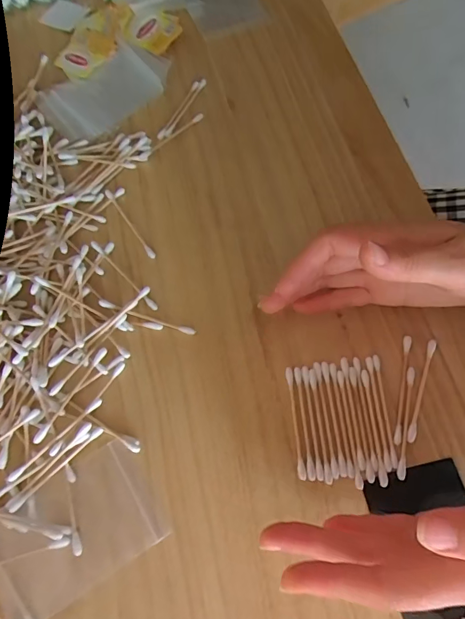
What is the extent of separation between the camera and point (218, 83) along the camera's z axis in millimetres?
386

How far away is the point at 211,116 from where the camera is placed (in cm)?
37.1

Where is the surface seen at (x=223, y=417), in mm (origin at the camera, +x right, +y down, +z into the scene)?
(-6, 72, 271)

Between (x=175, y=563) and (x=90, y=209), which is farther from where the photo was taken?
(x=90, y=209)

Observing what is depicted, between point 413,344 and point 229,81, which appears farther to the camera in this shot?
point 229,81

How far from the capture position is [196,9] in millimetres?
418

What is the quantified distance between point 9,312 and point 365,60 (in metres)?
1.159

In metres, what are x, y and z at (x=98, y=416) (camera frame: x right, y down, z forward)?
(-0.089, 0.071, 0.270)

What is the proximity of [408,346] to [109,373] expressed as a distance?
0.676 feet

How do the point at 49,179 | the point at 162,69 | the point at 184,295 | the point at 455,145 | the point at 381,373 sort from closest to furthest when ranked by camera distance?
the point at 381,373, the point at 184,295, the point at 49,179, the point at 162,69, the point at 455,145

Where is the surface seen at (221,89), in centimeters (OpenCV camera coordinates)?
(-1.0, -20.8, 38.4)

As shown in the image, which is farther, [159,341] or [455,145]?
[455,145]

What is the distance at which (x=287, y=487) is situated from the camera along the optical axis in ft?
0.832

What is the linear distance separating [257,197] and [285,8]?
0.256m

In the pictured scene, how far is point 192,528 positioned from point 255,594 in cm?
5.1

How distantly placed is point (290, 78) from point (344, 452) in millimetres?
340

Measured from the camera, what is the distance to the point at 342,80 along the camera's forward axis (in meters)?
0.385

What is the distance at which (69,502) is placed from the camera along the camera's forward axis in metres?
0.253

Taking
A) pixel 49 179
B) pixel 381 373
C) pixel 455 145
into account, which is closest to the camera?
pixel 381 373

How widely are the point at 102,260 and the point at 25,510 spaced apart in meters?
0.173

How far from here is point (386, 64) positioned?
1.098 m

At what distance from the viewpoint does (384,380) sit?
0.895 ft

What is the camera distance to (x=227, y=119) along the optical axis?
369 millimetres
